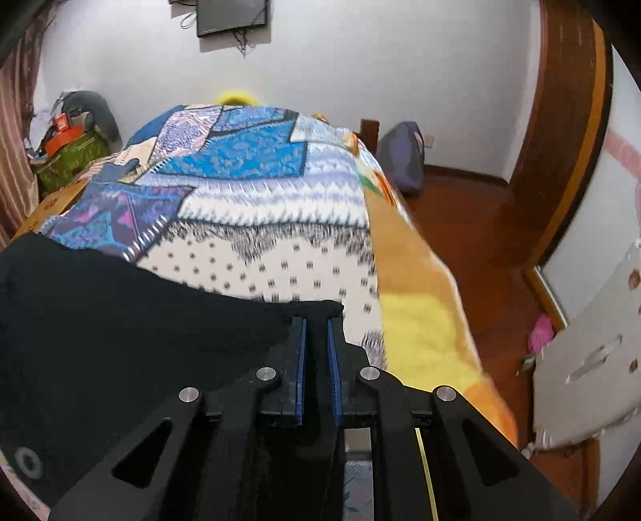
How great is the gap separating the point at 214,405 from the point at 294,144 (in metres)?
0.435

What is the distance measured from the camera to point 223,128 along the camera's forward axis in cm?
54.3

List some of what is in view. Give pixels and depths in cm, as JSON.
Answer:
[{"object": "wooden floor", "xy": [481, 225], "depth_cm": 120.0}, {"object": "orange-yellow blanket", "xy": [421, 305], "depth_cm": 20.6}, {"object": "black pants", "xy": [120, 341], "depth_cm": 13.1}]

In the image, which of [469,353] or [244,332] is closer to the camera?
[244,332]

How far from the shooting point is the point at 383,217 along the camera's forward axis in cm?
28.4

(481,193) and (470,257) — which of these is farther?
(481,193)

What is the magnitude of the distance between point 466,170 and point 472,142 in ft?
0.836

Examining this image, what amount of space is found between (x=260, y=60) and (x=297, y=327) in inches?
60.12

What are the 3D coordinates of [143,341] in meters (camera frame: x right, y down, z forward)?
(-0.118, 0.052, 0.137)

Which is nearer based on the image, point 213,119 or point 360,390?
point 360,390

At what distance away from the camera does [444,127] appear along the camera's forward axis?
132.4cm

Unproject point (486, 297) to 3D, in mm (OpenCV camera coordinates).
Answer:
(745, 130, 864)

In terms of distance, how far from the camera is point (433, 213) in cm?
122.9

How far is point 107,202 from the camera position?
25.0 cm

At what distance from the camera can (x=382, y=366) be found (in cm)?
16.0

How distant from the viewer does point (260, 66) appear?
103.7cm

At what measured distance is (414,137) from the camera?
47.87 inches

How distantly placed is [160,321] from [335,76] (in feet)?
4.961
